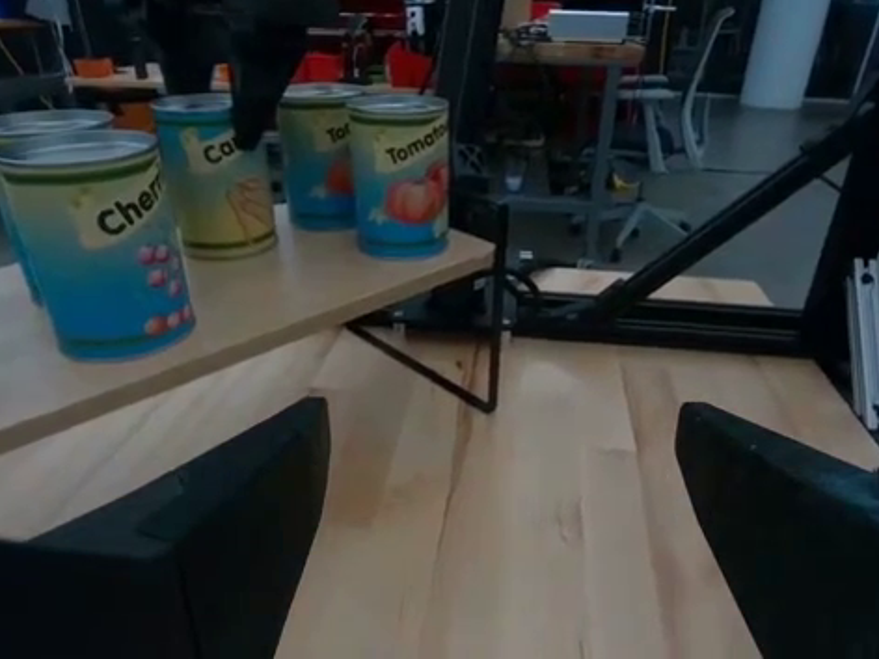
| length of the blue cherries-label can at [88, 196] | 0.112 meters |
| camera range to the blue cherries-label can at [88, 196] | 0.263 meters |
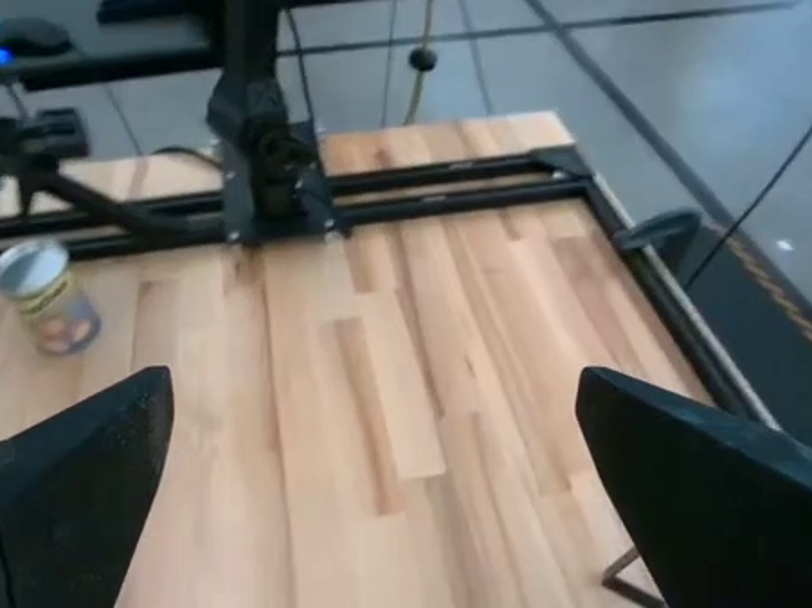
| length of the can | 0.116 meters |
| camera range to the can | 0.528 meters |
